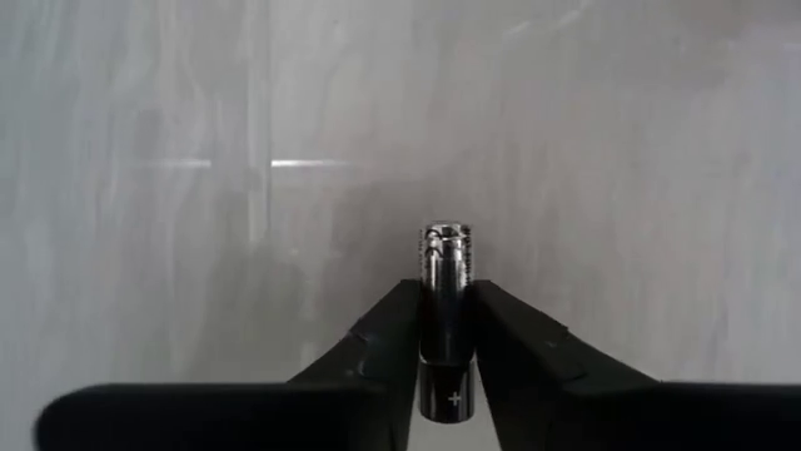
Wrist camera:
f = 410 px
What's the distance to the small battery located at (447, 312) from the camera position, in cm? Roughly 9.0 cm.
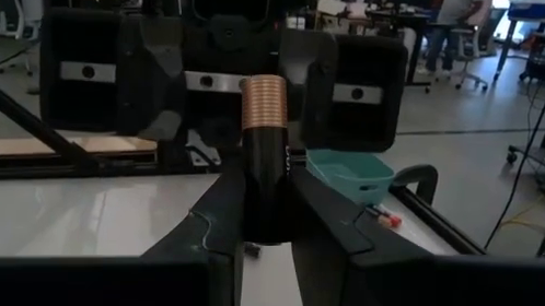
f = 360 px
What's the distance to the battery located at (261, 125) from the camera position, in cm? Roughly 10.5 cm.
